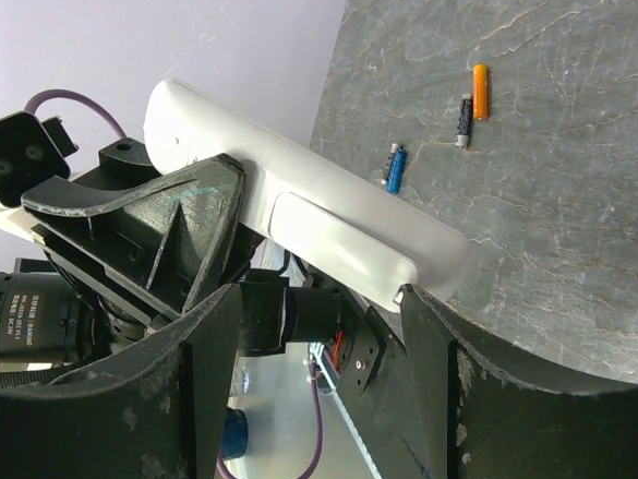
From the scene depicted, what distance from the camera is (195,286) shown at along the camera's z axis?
0.607 ft

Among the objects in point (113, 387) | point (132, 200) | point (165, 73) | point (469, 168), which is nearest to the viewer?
point (113, 387)

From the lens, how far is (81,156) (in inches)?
23.98

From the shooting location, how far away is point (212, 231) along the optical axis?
0.576ft

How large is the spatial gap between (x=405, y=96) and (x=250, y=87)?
0.997ft

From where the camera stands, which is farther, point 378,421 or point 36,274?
point 378,421

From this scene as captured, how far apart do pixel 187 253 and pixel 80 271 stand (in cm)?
6.3

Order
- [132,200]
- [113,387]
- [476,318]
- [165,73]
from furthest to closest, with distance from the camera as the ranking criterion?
[165,73] → [476,318] → [132,200] → [113,387]

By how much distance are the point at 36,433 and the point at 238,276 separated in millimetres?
177

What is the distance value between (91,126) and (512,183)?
55.9 centimetres

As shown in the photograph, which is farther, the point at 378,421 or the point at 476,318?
the point at 378,421

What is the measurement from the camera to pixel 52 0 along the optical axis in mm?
525

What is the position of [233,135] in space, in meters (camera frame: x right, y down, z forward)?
(-0.032, -0.039, 0.160)

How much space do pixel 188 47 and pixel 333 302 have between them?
0.411 m

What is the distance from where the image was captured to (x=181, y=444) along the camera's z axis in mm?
86

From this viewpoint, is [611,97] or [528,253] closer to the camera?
[611,97]

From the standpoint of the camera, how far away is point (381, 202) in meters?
0.156

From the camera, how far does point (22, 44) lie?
536 millimetres

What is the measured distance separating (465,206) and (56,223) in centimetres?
27.7

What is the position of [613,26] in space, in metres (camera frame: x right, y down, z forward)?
(0.171, -0.123, 0.242)

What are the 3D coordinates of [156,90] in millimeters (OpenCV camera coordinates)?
(-64, -59, 168)

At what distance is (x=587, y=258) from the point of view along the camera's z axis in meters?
0.243

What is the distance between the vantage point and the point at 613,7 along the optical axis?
0.243 m
